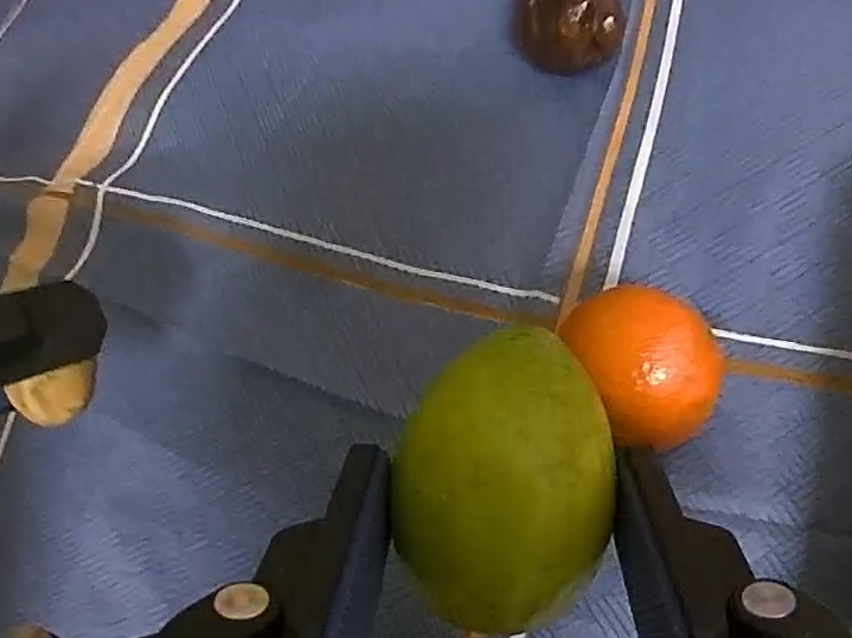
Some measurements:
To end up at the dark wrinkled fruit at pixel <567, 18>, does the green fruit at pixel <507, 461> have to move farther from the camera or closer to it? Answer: farther
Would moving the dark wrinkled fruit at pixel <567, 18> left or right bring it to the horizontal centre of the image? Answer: left
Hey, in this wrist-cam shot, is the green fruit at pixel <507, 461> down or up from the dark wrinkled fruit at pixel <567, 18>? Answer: down
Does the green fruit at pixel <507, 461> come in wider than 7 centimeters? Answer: No.
